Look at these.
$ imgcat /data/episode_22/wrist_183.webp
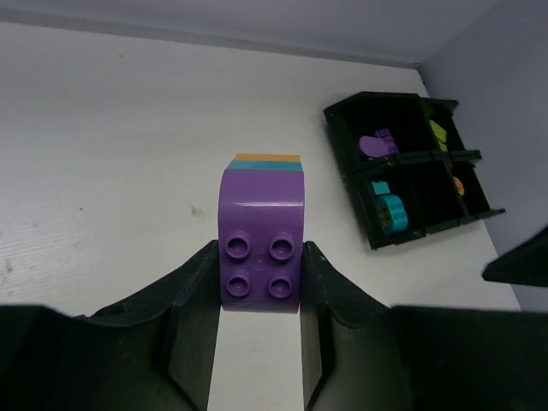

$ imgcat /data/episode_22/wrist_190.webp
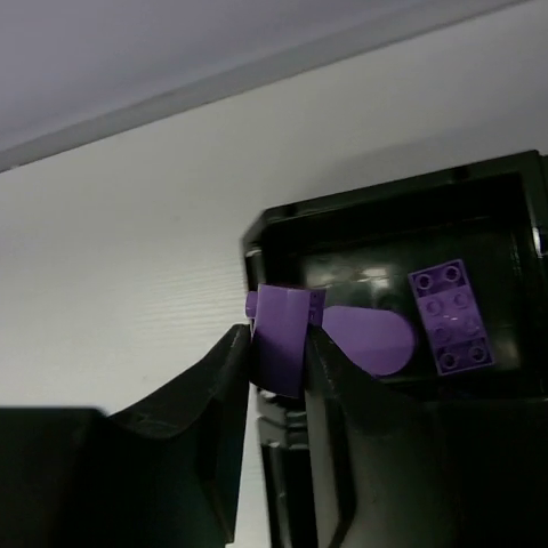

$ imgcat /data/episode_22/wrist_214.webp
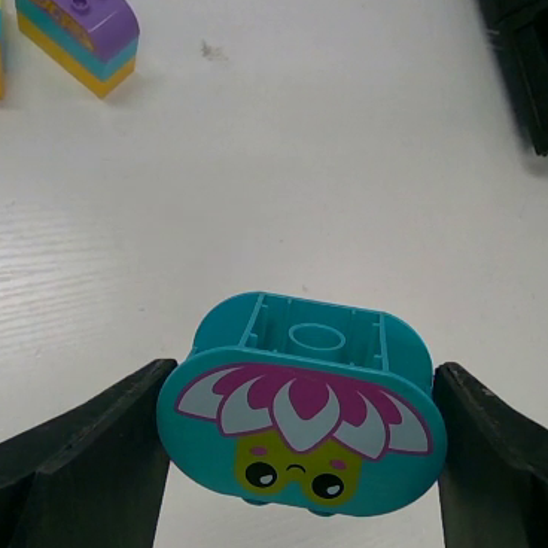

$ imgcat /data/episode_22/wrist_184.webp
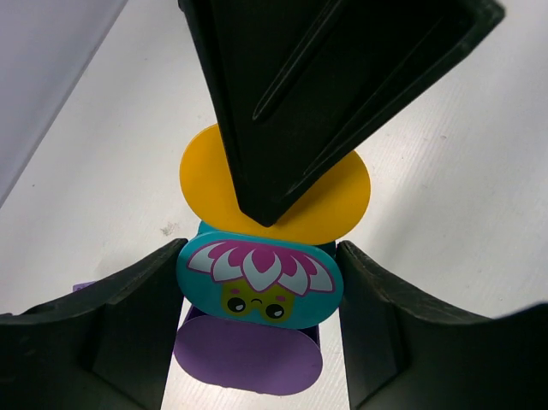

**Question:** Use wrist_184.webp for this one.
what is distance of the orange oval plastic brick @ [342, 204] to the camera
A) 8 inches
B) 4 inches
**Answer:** B)

